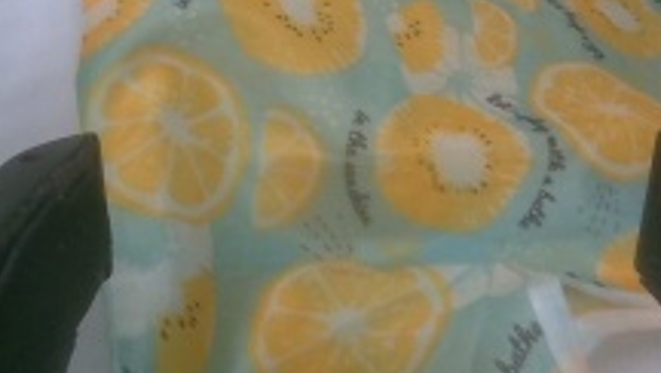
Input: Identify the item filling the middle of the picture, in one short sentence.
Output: It is a light green fabric-like sheet printed with yellow fruit slices.
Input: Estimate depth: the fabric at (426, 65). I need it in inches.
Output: The fabric at (426, 65) sits about 8.1 inches away.
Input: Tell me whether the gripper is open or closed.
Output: The gripper is open.
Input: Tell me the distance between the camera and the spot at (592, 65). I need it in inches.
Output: 9.3 inches, roughly.
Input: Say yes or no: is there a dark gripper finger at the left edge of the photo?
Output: Yes, there is.
